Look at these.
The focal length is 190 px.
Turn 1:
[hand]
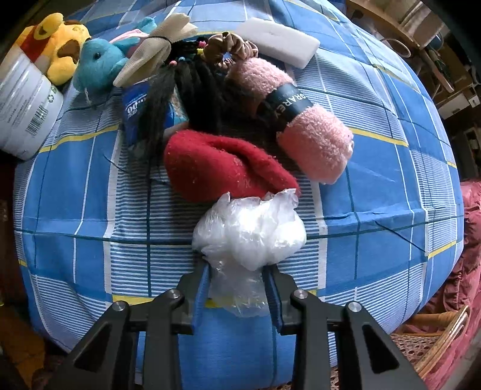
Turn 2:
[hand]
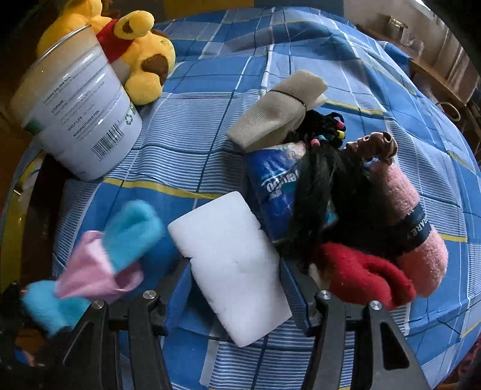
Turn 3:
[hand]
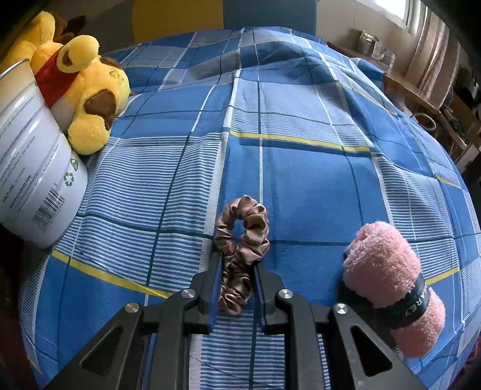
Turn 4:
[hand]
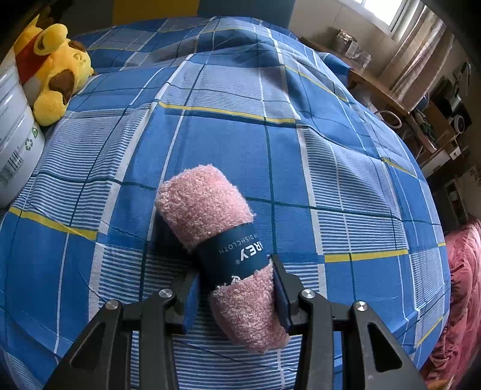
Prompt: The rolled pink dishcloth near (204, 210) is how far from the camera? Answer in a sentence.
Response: Looking through the camera, the rolled pink dishcloth near (204, 210) is about 10.0 centimetres away.

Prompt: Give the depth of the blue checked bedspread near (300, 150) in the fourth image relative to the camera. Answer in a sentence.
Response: The distance from the camera to the blue checked bedspread near (300, 150) in the fourth image is 18.6 centimetres.

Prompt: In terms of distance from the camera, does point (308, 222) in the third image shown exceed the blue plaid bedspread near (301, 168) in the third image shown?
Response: Nope.

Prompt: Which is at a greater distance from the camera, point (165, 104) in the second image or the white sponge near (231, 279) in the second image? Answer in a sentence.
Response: Between the white sponge near (231, 279) in the second image and point (165, 104) in the second image, the one that lies farther from the camera is point (165, 104) in the second image.

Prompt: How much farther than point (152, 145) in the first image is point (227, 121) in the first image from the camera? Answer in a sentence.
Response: Point (227, 121) in the first image is farther from the camera than point (152, 145) in the first image by 2.6 centimetres.

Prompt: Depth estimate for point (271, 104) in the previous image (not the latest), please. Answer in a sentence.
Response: Judging by eye, point (271, 104) in the previous image (not the latest) is 21.1 centimetres from the camera.

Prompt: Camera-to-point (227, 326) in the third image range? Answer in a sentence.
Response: From where the picture was taken, point (227, 326) in the third image is about 10.0 centimetres away.

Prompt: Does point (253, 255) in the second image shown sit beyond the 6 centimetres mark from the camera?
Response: Yep.

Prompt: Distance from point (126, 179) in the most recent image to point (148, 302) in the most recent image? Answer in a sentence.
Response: From point (148, 302) in the most recent image to point (126, 179) in the most recent image it is 10.7 centimetres.

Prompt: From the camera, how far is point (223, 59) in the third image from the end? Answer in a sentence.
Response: Relative to the camera, point (223, 59) in the third image from the end sits at a depth of 25.2 centimetres.

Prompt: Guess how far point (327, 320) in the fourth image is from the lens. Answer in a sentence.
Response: Point (327, 320) in the fourth image has a depth from the camera of 5.8 centimetres.

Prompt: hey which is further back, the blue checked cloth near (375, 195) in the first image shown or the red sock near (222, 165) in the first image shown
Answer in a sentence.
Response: When the blue checked cloth near (375, 195) in the first image shown and the red sock near (222, 165) in the first image shown are compared by camera distance, the farther is the blue checked cloth.

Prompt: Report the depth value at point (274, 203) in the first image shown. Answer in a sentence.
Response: Point (274, 203) in the first image shown is at a depth of 10.5 centimetres.

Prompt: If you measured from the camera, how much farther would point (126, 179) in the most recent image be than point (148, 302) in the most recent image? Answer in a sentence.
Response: The offset in depth of point (126, 179) in the most recent image relative to point (148, 302) in the most recent image is 6.5 centimetres.

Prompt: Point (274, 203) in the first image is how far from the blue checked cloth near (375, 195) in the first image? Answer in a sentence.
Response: The actual distance between the blue checked cloth near (375, 195) in the first image and point (274, 203) in the first image is close to 12.3 centimetres.

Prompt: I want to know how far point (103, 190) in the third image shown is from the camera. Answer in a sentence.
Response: The camera sees point (103, 190) in the third image shown at a depth of 14.5 centimetres.

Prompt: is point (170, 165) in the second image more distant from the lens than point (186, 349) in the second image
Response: Yep.

